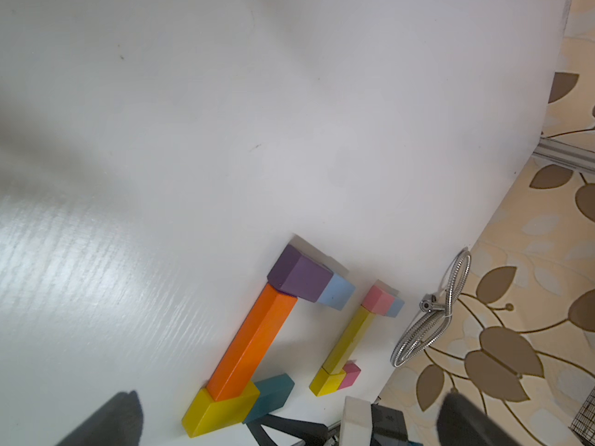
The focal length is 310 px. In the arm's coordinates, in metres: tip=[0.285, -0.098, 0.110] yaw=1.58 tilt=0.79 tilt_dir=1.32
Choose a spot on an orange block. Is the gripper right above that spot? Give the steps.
Orange block: at (274, 305)
Where the gripper would land: (150, 253)
Error right in the picture ≈ 0.064 m
Error up in the picture ≈ -0.077 m
Picture right, in the arm's axes = (cos(yaw), sin(yaw)) = (cos(1.58), sin(1.58)) = (-0.009, 1.000)
Picture up, in the arm's axes = (-sin(yaw), cos(yaw)) = (-1.000, -0.009)
Move = error right × picture right + error up × picture up = 0.064 × (-0.009, 1.000) + (-0.077) × (-1.000, -0.009) = (0.076, 0.065) m
Goal = tip + move = (0.285, -0.098) + (0.076, 0.065) = (0.361, -0.033) m
Length of the move = √(0.076² + 0.065²) = 0.100 m
Lined up (within 0.02 m)? 0.100 ≥ 0.02, so no
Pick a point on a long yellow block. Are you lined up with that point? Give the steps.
Long yellow block: at (357, 326)
Where the gripper would land: (150, 253)
Error right in the picture ≈ 0.193 m
Error up in the picture ≈ -0.217 m
Picture right, in the arm's axes = (cos(yaw), sin(yaw)) = (cos(1.58), sin(1.58)) = (-0.009, 1.000)
Picture up, in the arm's axes = (-sin(yaw), cos(yaw)) = (-1.000, -0.009)
Move = error right × picture right + error up × picture up = 0.193 × (-0.009, 1.000) + (-0.217) × (-1.000, -0.009) = (0.215, 0.195) m
Goal = tip + move = (0.285, -0.098) + (0.215, 0.195) = (0.500, 0.097) m
Length of the move = √(0.215² + 0.195²) = 0.290 m
Lined up (within 0.02 m)? 0.290 ≥ 0.02, so no
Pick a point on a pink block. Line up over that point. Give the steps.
Pink block: at (351, 376)
Where the gripper would land: (150, 253)
Error right in the picture ≈ 0.201 m
Error up in the picture ≈ -0.334 m
Picture right, in the arm's axes = (cos(yaw), sin(yaw)) = (cos(1.58), sin(1.58)) = (-0.009, 1.000)
Picture up, in the arm's axes = (-sin(yaw), cos(yaw)) = (-1.000, -0.009)
Move = error right × picture right + error up × picture up = 0.201 × (-0.009, 1.000) + (-0.334) × (-1.000, -0.009) = (0.332, 0.204) m
Goal = tip + move = (0.285, -0.098) + (0.332, 0.204) = (0.617, 0.106) m
Length of the move = √(0.332² + 0.204²) = 0.390 m
Lined up before moving (within 0.02 m)? 0.390 ≥ 0.02, so no
